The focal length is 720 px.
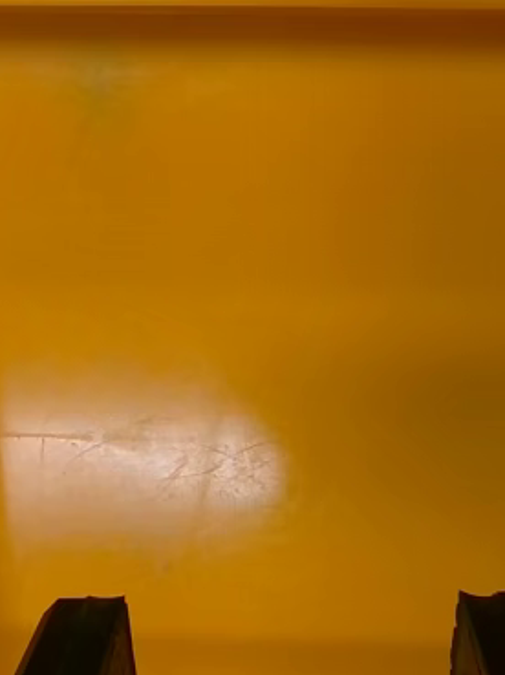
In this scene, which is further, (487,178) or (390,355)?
(390,355)

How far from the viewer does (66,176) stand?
0.20 meters

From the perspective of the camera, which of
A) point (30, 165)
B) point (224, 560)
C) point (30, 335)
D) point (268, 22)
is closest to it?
point (268, 22)

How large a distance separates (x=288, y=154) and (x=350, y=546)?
0.14 metres

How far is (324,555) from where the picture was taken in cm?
26.1

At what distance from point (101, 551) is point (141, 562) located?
1.5 centimetres

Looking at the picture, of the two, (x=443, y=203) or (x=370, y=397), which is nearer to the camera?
(x=443, y=203)

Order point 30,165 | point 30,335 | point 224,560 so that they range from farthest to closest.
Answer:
point 224,560
point 30,335
point 30,165

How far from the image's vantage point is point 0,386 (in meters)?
0.24

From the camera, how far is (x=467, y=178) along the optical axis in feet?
0.64

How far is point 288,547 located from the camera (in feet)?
0.85

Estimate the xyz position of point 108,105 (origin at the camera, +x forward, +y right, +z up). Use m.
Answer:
(0.194, -0.039, 0.063)

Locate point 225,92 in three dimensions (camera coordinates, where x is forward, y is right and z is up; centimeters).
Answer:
(19.0, -0.7, 6.6)

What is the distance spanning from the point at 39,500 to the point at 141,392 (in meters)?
0.06

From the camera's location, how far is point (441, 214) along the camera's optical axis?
20.0 centimetres

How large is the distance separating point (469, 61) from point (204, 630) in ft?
0.73

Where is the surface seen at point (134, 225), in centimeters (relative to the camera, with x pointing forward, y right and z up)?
(21.0, -3.4, 3.3)

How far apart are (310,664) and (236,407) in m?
0.12

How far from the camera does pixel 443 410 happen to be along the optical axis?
23.0cm

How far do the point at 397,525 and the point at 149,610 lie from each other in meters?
0.10

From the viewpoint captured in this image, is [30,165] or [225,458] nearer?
[30,165]

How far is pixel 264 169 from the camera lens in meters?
0.20

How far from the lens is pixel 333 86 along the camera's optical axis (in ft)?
0.61
